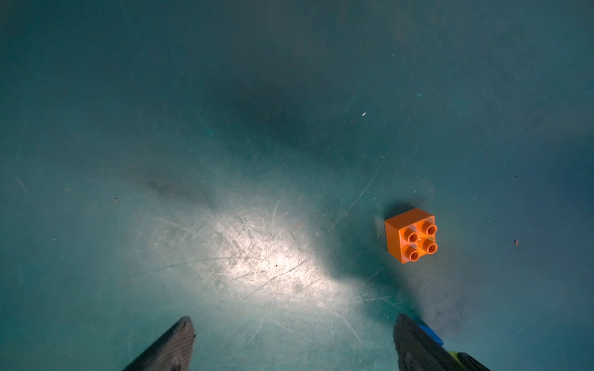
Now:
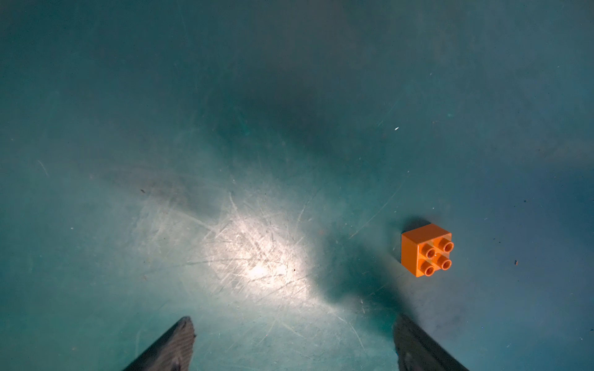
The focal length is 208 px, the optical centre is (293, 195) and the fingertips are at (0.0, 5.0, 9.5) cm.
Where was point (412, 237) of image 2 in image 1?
[394, 223]
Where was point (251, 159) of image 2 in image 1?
[218, 158]
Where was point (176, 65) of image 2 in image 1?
[133, 74]
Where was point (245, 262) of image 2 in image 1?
[225, 261]
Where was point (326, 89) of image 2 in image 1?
[285, 81]
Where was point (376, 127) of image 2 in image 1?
[342, 114]
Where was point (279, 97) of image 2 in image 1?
[239, 95]
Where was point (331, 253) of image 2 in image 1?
[313, 246]
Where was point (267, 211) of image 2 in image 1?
[240, 208]
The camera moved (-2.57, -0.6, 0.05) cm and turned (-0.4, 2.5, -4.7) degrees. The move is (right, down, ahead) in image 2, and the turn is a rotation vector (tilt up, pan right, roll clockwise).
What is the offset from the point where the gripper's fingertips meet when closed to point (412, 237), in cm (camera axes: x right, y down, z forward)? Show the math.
Match in image 1: (394, 223)
Lens distortion: small
Corrected for the turn = (394, 223) rotated by (0.4, -2.5, 4.7) degrees = (380, 229)
Shift in x = 380 − 412 = -32 px
Pixels from centre = 380 − 293 = 87 px
Depth = (focal length × move right − pixels from centre × move ahead) ÷ shift = (208 × (-2.57) − 87 × 0.05) ÷ (-32) = (-534.56 − 4.35) ÷ (-32) = -538.91 ÷ (-32) = 16.8 cm
Right of the camera ≈ 9.6 cm
Down from the camera ≈ 3.1 cm
Offset = (right, down, depth) − fingertips = (9.6, 3.1, 16.8) − (0.0, 5.0, 9.5) = (9.6, -1.9, 7.3) cm
Between the fingers? no
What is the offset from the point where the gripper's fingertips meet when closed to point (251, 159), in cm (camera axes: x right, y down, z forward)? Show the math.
Match in image 1: (218, 158)
Lens distortion: small
Corrected for the turn = (218, 158) rotated by (0.4, -2.5, 4.7) degrees = (211, 149)
Shift in x = 211 − 251 = -40 px
Pixels from centre = 211 − 293 = -82 px
Depth = (focal length × move right − pixels from centre × move ahead) ÷ shift = (208 × (-2.57) − (-82) × 0.05) ÷ (-40) = (-534.56 − (-4.1)) ÷ (-40) = -530.46 ÷ (-40) = 13.3 cm
Right of the camera = (x − centre x) × depth ÷ focal length = (251 − 293) × 13.3 ÷ 208 = -2.7 cm
Down from the camera = (y − centre y) × depth ÷ focal length = (159 − 195) × 13.3 ÷ 208 = -2.3 cm
Offset = (right, down, depth) − fingertips = (-2.7, -2.3, 13.3) − (0.0, 5.0, 9.5) = (-2.7, -7.3, 3.8) cm
Between the fingers? no
